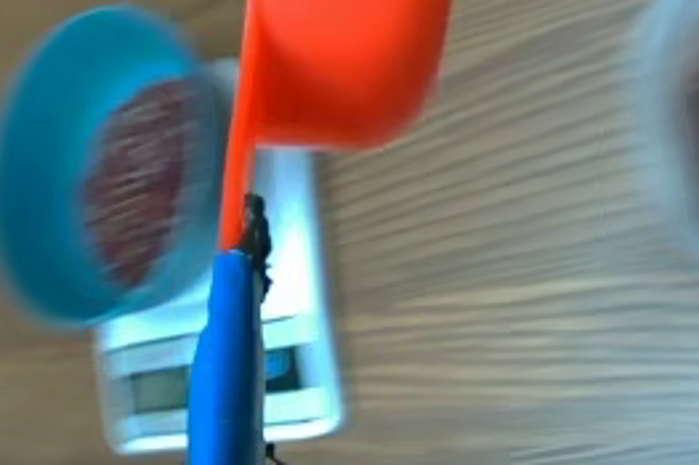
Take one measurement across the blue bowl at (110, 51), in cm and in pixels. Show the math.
Real size ~ 16.6 cm
Edges: (89, 323), (123, 5)
Apparent size = sqrt((123 - 89)**2 + (323 - 5)**2) = 320 px
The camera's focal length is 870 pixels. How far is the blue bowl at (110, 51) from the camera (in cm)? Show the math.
Depth = focal length * real size / apparent size = 870 * 16.6 / 320 = 45.1 cm
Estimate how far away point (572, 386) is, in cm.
37.9
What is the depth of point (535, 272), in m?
0.397
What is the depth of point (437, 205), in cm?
43.2
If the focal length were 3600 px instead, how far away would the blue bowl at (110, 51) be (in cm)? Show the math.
Depth = focal length * real size / apparent size = 3600 * 16.6 / 320 = 186.8 cm
